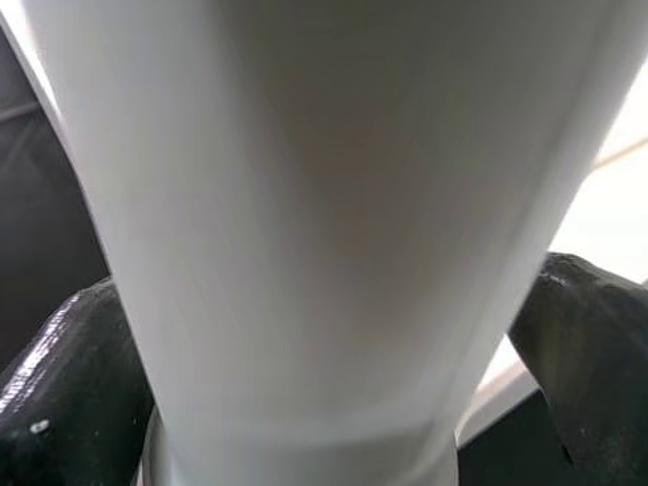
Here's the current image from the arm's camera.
Give me the range from the camera to pixel <592, 466>.

About 71 millimetres.

What's the depth of pixel <117, 430> in this frame?

About 64 millimetres from the camera.

Less than 80 millimetres between the lens and pixel <170, 373>? Answer yes or no.

Yes.

Determine whether pixel <182, 389> is positioned at a distance of less than 100 millimetres from the camera. Answer yes or no.

Yes.

Say the depth of pixel <171, 141>.

Somewhere near 49 millimetres.

Tell me the distance from the viewpoint to pixel <67, 315>.

Close to 67 millimetres.

I'd like the distance from the camera to pixel <401, 472>.

Depth: 65 millimetres.

